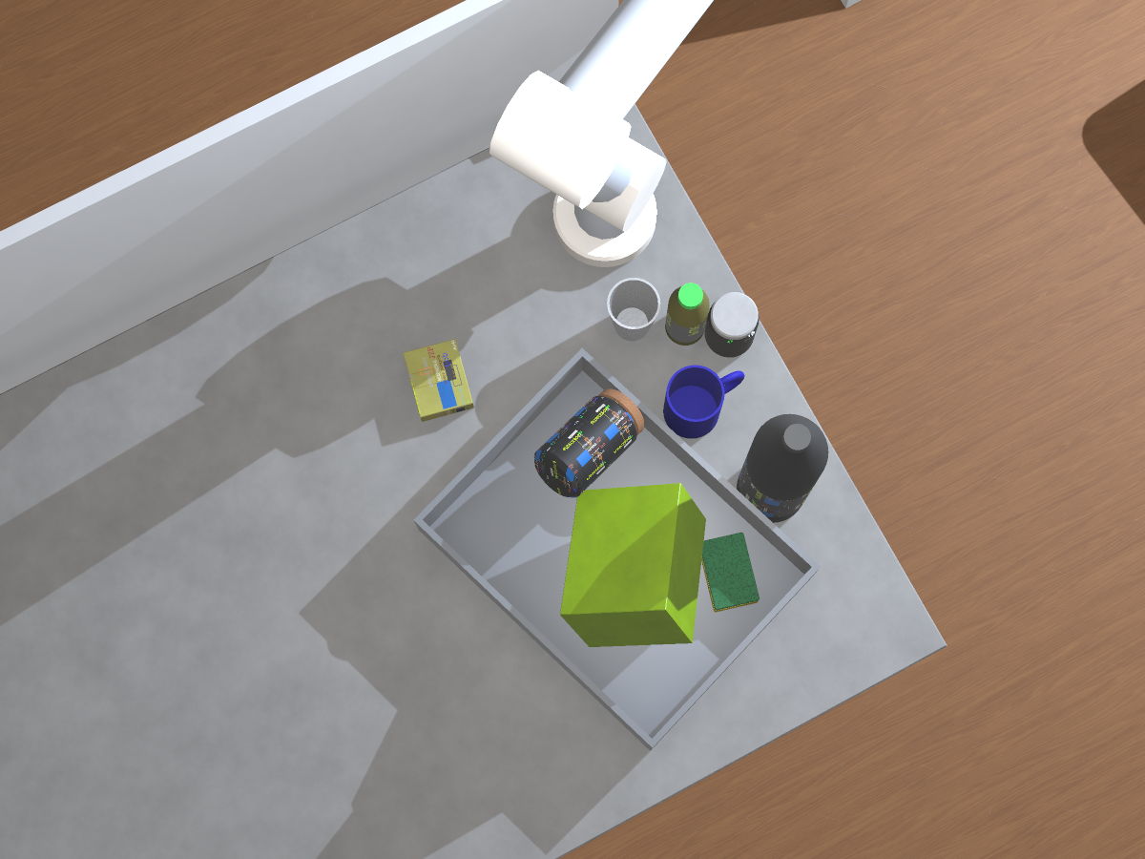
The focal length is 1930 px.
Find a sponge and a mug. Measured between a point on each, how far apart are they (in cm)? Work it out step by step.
Sponge: pixel (729, 573), depth ≈ 238.8 cm
Mug: pixel (697, 400), depth ≈ 246.3 cm
Gap in the image plane ≈ 21.8 cm
Depth gap = 246.3 - 238.8 = 7.5 cm
Total distance = sqrt(gap in the image plane^2 + depth gap^2) = sqrt(21.8^2 + 7.5^2) = 23.1 cm
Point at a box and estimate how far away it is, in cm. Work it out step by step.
Location: (634, 566)
Edge pixels: (624, 645), (642, 486)
Size in the image = sqrt((642 - 624)^2 + (645 - 486)^2) = 160 px
Actual size ≈ 19.2 cm
Distance from the camera = focal length * actual size / size in the image = 1930 * 19.2 / 160 = 231.6 cm
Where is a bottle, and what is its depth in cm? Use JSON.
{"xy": [687, 314], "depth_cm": 236.9}
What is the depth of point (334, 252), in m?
2.513
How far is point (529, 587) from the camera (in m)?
2.414
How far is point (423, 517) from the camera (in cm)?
236.1
